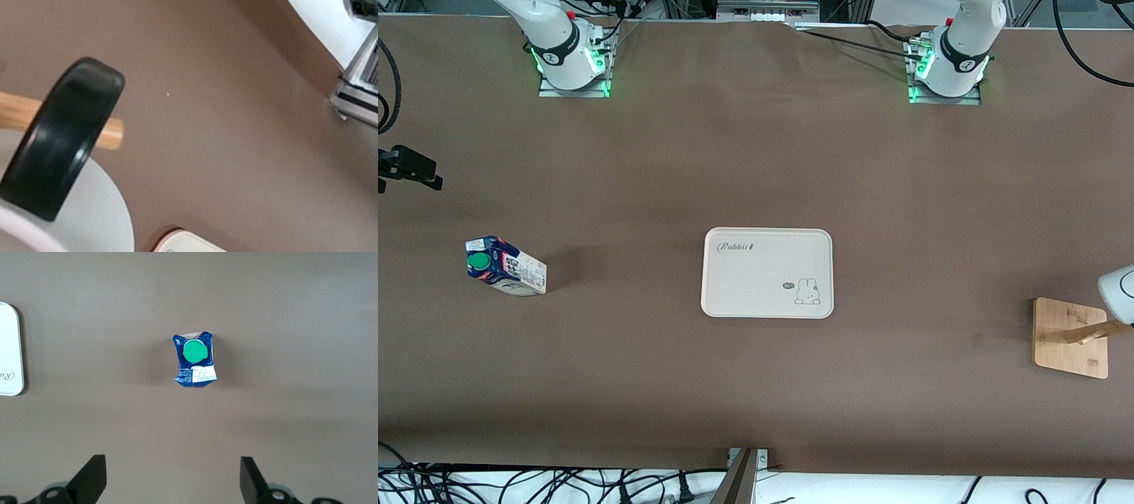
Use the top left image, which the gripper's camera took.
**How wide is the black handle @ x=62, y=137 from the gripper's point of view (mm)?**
17

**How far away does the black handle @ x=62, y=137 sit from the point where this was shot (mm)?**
139

